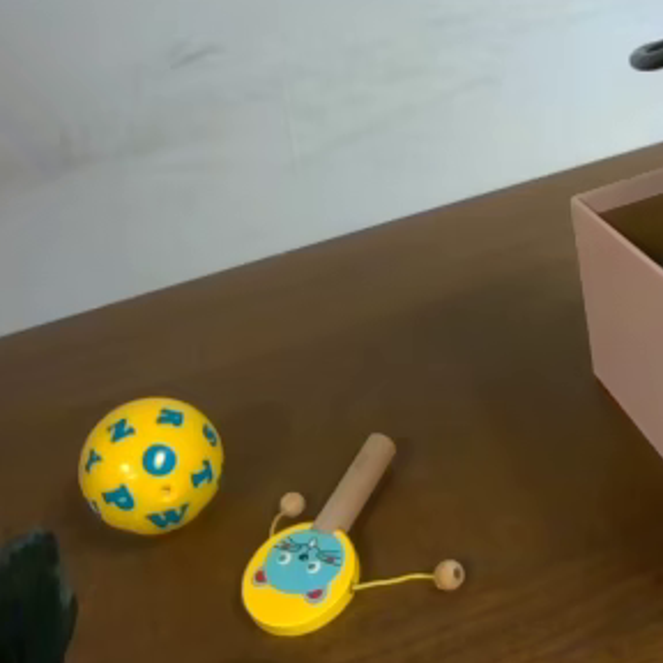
How far does the one-eyed yellow ball seen at (155, 447) lie from the point of view of this shot?
A) 337 mm
B) 213 mm
-> A
How far does the small rattle toy seen at (302, 572) lie from the point of view of this shot?
A) 129 mm
B) 201 mm
C) 83 mm
D) 313 mm
-> D
Let me know whether the one-eyed yellow ball seen at (155, 447) exceeds 30 mm in width.
A) No
B) Yes
-> B
